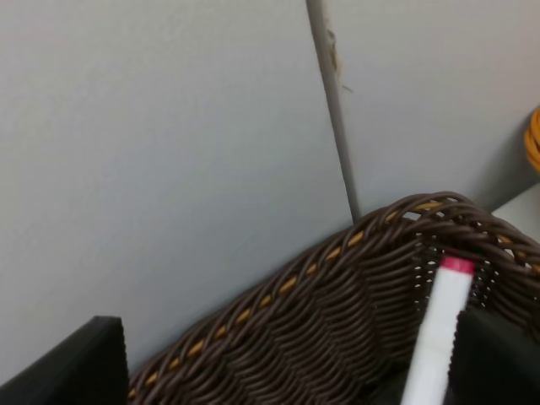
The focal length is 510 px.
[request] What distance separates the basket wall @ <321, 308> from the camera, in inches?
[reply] approximately 12.1 inches
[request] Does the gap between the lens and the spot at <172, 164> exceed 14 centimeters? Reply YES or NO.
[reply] YES
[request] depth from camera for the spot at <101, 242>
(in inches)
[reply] approximately 10.7 inches
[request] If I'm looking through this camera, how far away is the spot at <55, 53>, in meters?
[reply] approximately 0.208 meters
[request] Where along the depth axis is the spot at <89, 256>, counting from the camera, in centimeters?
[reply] approximately 27.2 centimeters
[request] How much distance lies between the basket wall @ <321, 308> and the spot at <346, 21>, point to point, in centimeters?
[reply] approximately 16.2 centimeters
